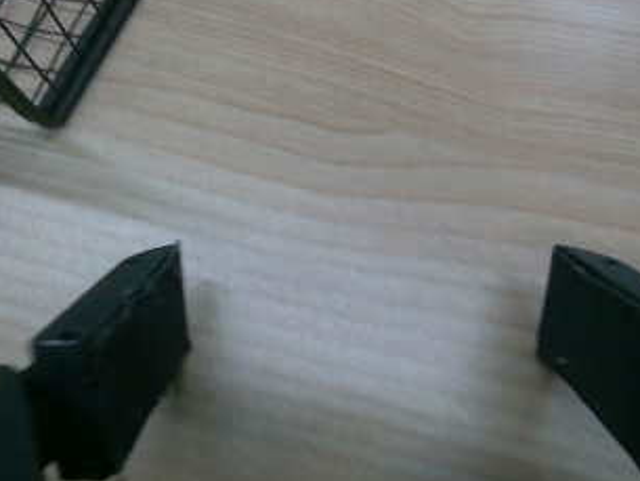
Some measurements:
Length of the straight line joining the surface at (240, 421) and the surface at (221, 87)?
1) 215mm
2) 136mm
3) 86mm
-> 3
Which lies at a shorter distance from the camera: the surface at (450, 374) or the surface at (221, 87)?
1) the surface at (450, 374)
2) the surface at (221, 87)
-> 1
Estimate depth: the surface at (236, 219).
1) 234mm
2) 112mm
-> 2
How far is the surface at (538, 305) from where the picture was taken?
1) 210mm
2) 104mm
-> 2
What depth does the camera see the surface at (227, 240) at?
1) 24mm
2) 52mm
3) 110mm
-> 3
How far is the surface at (303, 267) from where the picture was taken?
1) 173mm
2) 41mm
3) 66mm
4) 107mm
-> 4
Estimate depth: the surface at (240, 421).
1) 36mm
2) 96mm
3) 22mm
4) 58mm
-> 2
